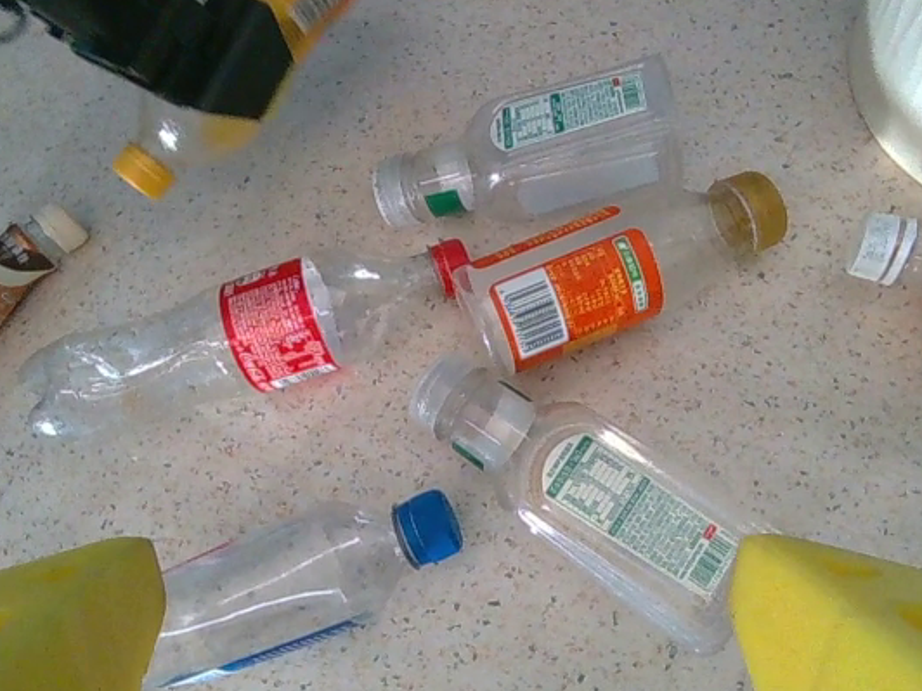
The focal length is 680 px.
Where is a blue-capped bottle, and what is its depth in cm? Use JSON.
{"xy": [311, 574], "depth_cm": 29.4}
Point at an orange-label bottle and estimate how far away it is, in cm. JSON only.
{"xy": [571, 297], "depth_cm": 30.2}
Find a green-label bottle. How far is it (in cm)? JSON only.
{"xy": [623, 522], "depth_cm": 26.3}
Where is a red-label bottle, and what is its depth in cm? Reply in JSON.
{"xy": [274, 340], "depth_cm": 33.7}
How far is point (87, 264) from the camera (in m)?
0.453
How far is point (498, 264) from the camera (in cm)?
31.3
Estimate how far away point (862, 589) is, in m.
0.073
